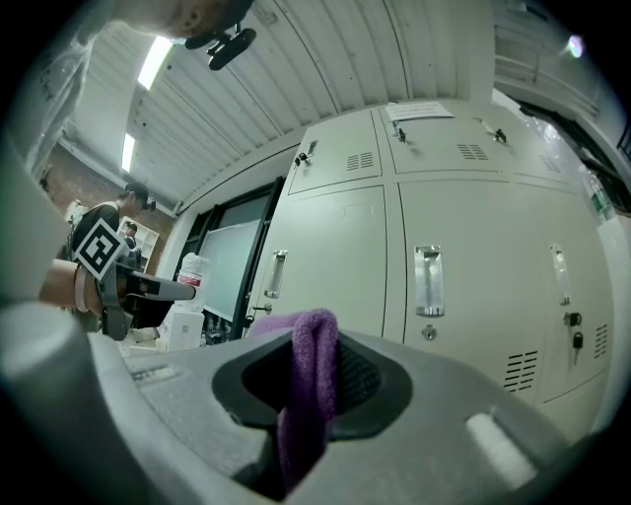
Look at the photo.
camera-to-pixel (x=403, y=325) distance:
0.189 meters
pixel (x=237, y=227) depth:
2.101 meters
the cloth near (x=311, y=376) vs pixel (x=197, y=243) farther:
pixel (x=197, y=243)
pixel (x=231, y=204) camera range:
2.605 meters
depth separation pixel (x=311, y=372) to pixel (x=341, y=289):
0.180 meters
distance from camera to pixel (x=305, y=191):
0.394 meters
